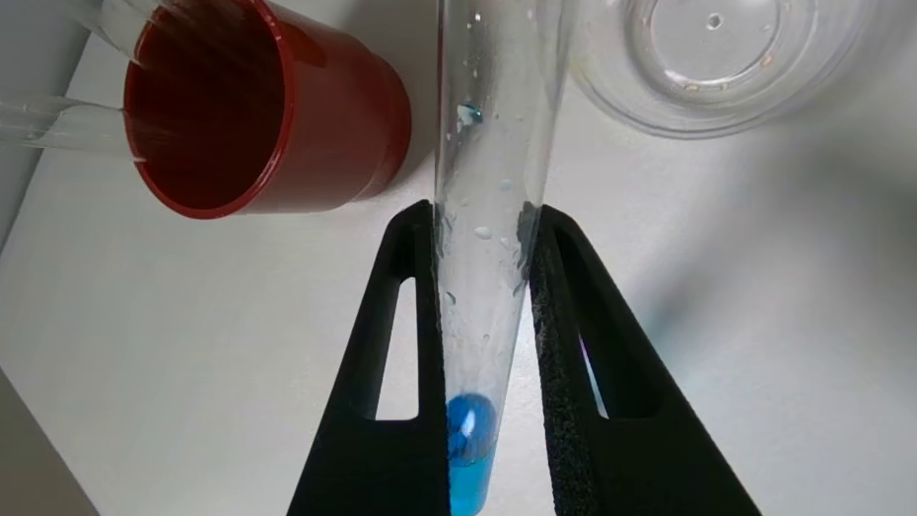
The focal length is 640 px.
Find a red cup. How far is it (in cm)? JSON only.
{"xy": [328, 135], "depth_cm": 22.7}
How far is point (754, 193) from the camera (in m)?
0.22
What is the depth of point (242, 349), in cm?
34.5
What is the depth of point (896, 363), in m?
0.20
